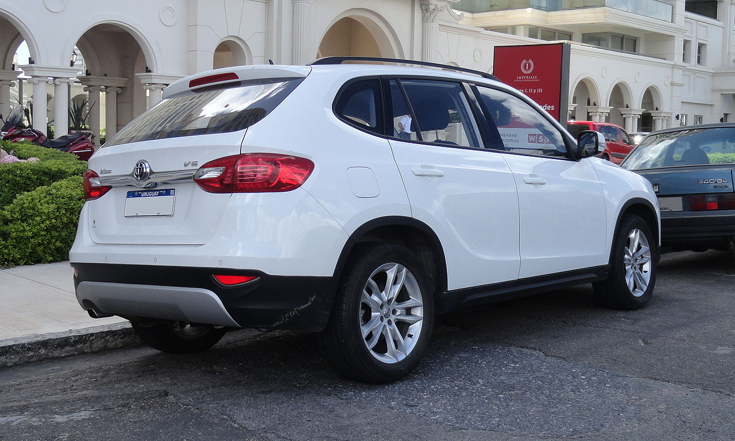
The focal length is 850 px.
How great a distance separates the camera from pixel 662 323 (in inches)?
251

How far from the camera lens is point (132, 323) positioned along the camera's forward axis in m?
5.37

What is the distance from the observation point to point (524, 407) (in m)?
4.27

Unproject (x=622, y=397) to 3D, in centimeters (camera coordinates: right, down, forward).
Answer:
(135, 93, 447)

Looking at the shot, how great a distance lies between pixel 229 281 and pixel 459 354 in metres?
1.89

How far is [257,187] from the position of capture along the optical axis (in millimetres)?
4102

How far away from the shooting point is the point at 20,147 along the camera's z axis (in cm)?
1234

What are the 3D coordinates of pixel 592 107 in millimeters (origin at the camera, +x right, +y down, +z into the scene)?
(10291, -5191, 38812)

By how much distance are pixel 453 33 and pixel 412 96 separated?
25.1 m

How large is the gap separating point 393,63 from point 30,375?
2.94 meters

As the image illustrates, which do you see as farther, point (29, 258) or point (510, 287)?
point (29, 258)

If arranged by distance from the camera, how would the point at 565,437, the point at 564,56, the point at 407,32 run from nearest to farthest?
the point at 565,437 → the point at 564,56 → the point at 407,32

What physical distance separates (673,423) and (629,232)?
2.82 meters

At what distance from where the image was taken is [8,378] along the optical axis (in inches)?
201

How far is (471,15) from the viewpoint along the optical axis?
4053cm

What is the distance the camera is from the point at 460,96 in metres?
5.40

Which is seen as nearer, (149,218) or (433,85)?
(149,218)

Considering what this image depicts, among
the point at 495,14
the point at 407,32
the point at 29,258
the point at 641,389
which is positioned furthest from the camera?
the point at 495,14

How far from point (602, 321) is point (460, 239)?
202 cm

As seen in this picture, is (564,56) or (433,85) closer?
(433,85)

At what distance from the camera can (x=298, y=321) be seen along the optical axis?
4184mm

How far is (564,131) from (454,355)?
194 centimetres

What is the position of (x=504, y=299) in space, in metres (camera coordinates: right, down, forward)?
(0.87, 0.50, 5.40)
